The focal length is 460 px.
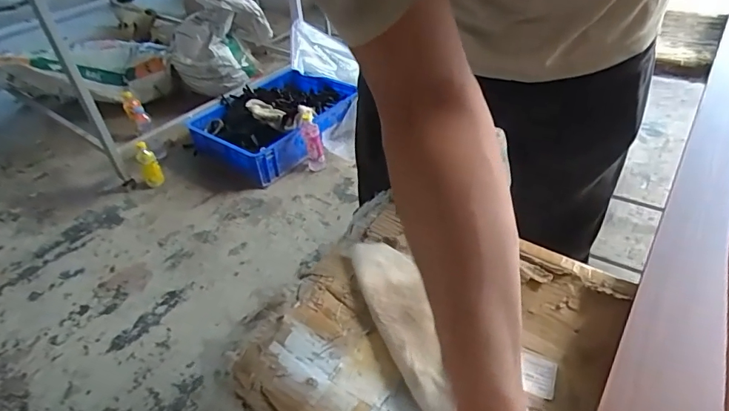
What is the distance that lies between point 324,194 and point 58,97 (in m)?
1.392

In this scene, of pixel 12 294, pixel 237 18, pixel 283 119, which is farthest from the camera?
pixel 237 18

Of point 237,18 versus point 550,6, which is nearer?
point 550,6

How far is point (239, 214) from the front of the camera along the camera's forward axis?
4.969ft

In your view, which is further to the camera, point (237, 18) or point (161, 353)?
point (237, 18)

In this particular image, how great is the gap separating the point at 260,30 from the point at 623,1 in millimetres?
1707

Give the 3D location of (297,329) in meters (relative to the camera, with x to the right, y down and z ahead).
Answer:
(-0.066, 0.122, 0.449)

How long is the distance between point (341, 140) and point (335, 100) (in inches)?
6.35

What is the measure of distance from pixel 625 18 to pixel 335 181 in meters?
1.185

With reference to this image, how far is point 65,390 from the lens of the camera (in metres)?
1.057

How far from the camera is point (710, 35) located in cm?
96.4

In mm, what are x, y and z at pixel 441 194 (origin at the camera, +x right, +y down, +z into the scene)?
(53, -8, 314)

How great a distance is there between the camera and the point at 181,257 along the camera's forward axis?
1349mm

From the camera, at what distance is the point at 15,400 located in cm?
104.2

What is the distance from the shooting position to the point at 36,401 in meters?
1.043

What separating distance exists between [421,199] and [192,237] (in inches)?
48.85

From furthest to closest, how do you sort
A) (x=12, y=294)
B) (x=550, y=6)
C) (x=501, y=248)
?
1. (x=12, y=294)
2. (x=550, y=6)
3. (x=501, y=248)

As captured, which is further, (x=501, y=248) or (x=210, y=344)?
(x=210, y=344)

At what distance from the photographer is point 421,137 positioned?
0.318 meters

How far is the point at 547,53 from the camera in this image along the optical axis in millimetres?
483

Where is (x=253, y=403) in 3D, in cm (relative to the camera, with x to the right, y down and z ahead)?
(-10.2, 18.1, 41.6)

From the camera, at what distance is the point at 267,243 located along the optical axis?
1391 millimetres

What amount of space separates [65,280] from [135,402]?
50.7cm
